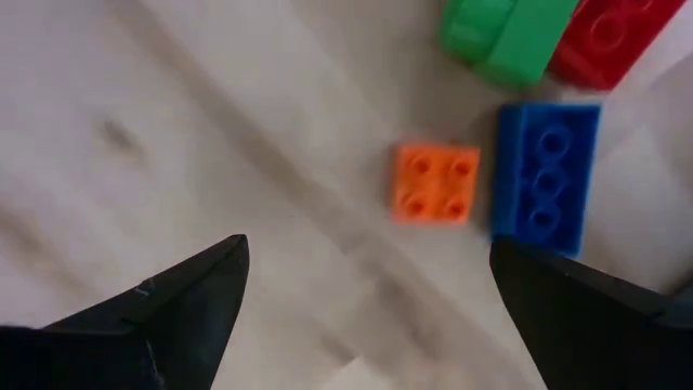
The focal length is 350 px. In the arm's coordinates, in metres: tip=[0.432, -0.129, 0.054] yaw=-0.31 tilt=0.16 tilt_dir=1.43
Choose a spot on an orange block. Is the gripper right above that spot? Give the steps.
Orange block: pixel (436, 168)
Where the gripper would land: (371, 207)
Offset right in the image: about 0.026 m
Offset up in the image: about 0.021 m
Image right, in the arm's axes = (cos(yaw), sin(yaw)) = (cos(-0.31), sin(-0.31)) = (0.952, -0.305)
Image up, in the arm's axes = (-sin(yaw), cos(yaw)) = (0.305, 0.952)
Move = offset right * image right + offset up * image up = 0.026 * (0.952, -0.305) + 0.021 * (0.305, 0.952) = (0.031, 0.012) m
New position = tip + move = (0.432, -0.129) + (0.031, 0.012) = (0.463, -0.117) m
Length of the move = sqrt(0.031^2 + 0.012^2) = 0.033 m
Lined up (within 0.02 m)? 0.033 >= 0.02, so no
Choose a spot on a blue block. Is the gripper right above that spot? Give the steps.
Blue block: pixel (547, 131)
Where the gripper would land: (371, 207)
Offset right in the image: about 0.068 m
Offset up in the image: about 0.036 m
Image right, in the arm's axes = (cos(yaw), sin(yaw)) = (cos(-0.31), sin(-0.31)) = (0.952, -0.305)
Image up, in the arm's axes = (-sin(yaw), cos(yaw)) = (0.305, 0.952)
Move = offset right * image right + offset up * image up = 0.068 * (0.952, -0.305) + 0.036 * (0.305, 0.952) = (0.076, 0.014) m
New position = tip + move = (0.432, -0.129) + (0.076, 0.014) = (0.508, -0.115) m
Length of the move = sqrt(0.076^2 + 0.014^2) = 0.077 m
Lined up (within 0.02 m)? 0.077 >= 0.02, so no
